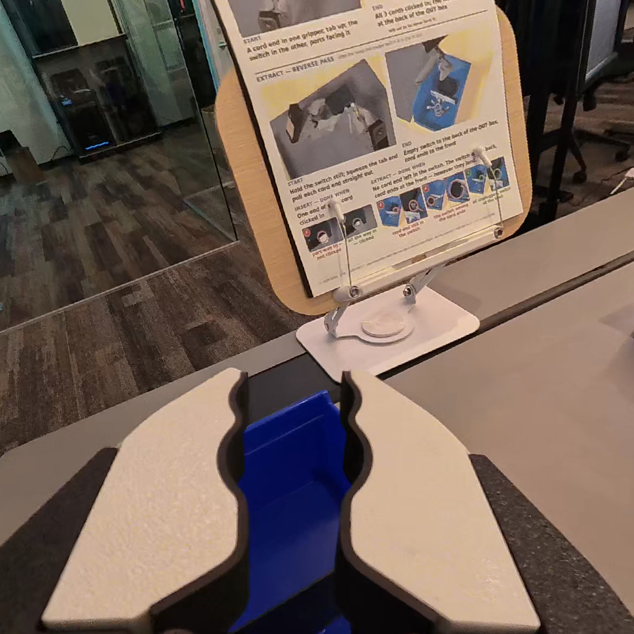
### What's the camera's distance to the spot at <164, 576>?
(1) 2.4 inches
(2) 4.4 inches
1

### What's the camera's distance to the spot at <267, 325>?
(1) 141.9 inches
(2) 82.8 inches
2

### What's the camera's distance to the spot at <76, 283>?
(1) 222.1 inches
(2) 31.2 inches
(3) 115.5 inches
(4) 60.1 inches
3

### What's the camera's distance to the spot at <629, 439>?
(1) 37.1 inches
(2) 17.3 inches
2

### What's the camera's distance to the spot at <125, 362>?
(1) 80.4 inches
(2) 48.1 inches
1

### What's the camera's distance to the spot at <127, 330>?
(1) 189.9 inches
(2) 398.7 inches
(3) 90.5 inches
3

